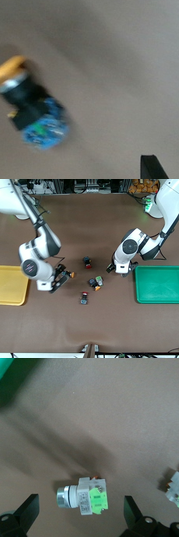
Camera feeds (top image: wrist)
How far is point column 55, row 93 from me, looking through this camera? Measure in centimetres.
27.0cm
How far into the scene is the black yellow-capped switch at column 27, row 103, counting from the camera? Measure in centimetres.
24.6cm
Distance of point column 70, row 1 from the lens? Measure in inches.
9.5in
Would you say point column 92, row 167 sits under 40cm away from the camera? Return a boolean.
True
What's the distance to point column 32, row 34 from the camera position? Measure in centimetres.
25.6cm
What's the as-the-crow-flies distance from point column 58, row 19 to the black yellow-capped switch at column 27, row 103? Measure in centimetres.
7.4cm
